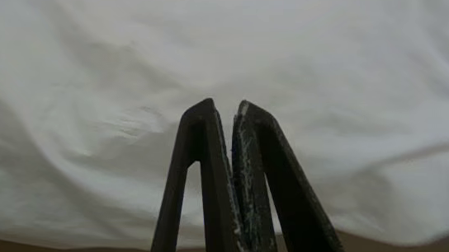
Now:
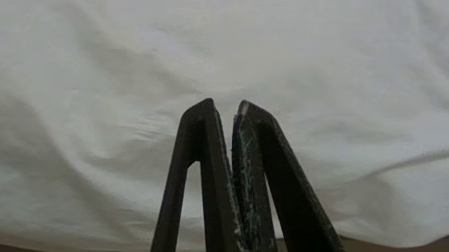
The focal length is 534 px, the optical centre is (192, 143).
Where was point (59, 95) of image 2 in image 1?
[38, 92]
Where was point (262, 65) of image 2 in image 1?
[248, 56]
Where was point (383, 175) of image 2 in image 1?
[381, 170]
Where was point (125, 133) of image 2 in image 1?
[106, 130]
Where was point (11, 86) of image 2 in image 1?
out of view
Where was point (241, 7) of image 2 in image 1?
out of view
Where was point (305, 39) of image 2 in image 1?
[295, 28]
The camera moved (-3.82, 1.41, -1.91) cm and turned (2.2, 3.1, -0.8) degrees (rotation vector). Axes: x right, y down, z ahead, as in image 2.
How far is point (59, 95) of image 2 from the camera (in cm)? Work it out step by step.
In image 1: (38, 92)
Lens distortion: small
Corrected for the turn = (38, 92) rotated by (-2.2, -3.1, 0.8) degrees = (7, 110)
Parallax in x = 7 - 59 = -52 px
Pixels from centre = 7 - 192 = -185 px
Depth = (focal length * move right - pixels from centre * move ahead) / parallax = (534 * (-3.82) - (-185) * (-1.91)) / (-52) = (-2039.88 - 353.35) / (-52) = -2393.23 / (-52) = 46.0 cm
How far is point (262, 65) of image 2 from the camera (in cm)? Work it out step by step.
In image 1: (248, 56)
Lens distortion: small
Corrected for the turn = (248, 56) rotated by (-2.2, -3.1, 0.8) degrees = (220, 78)
Parallax in x = 220 - 262 = -42 px
Pixels from centre = 220 - 192 = 28 px
Depth = (focal length * move right - pixels from centre * move ahead) / parallax = (534 * (-3.82) - 28 * (-1.91)) / (-42) = (-2039.88 - (-53.48)) / (-42) = -1986.4 / (-42) = 47.3 cm
